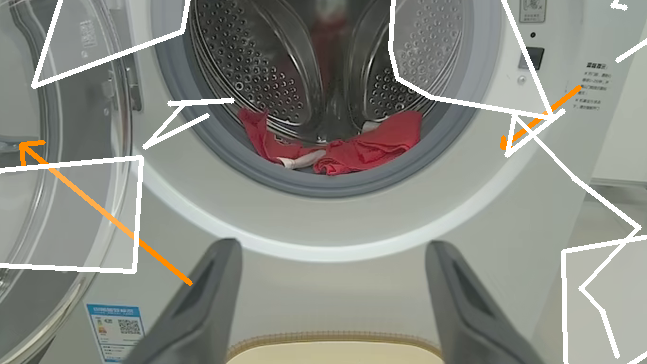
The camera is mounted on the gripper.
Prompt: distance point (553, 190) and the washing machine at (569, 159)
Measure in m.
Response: 0.038 m

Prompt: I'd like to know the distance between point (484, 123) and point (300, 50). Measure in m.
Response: 0.422 m

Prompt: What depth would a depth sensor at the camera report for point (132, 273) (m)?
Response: 0.562 m

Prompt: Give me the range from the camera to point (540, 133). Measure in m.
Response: 0.465 m

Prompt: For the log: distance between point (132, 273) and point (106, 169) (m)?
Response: 0.278 m

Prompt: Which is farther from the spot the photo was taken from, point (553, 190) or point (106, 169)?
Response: Point (553, 190)

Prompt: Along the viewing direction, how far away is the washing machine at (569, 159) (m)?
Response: 0.478 m

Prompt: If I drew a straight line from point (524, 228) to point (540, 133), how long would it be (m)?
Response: 0.117 m

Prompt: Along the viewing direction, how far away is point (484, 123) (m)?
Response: 0.480 m

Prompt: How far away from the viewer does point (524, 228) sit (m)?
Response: 0.521 m

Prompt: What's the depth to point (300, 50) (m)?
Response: 0.810 m

